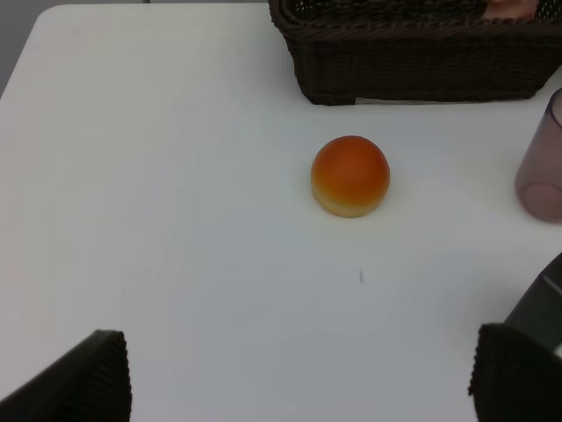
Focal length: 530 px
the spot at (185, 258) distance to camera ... 42.8 cm
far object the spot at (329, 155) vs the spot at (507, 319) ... the spot at (329, 155)
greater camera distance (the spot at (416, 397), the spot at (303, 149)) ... the spot at (303, 149)
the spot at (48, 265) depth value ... 42.2 cm
